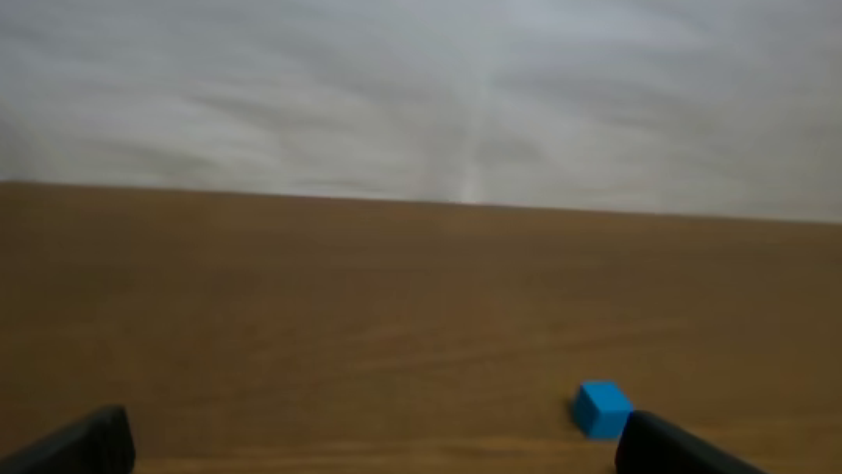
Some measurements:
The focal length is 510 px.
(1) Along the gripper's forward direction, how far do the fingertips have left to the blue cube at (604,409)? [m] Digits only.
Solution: 0.192
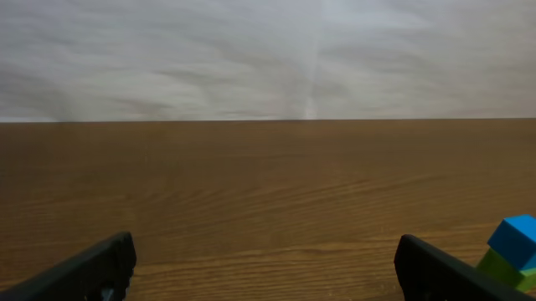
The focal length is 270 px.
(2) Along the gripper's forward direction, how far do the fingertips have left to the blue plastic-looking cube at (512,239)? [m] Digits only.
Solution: 0.100
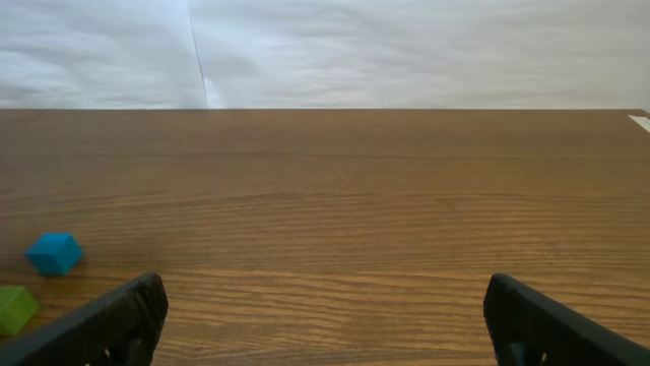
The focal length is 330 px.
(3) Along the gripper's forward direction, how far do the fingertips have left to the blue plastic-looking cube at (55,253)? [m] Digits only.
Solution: 0.154
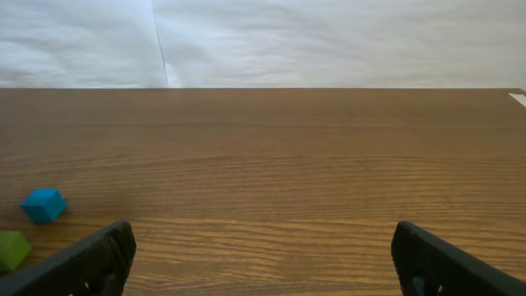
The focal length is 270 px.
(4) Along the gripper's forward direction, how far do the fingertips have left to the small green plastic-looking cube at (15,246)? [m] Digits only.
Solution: 0.104
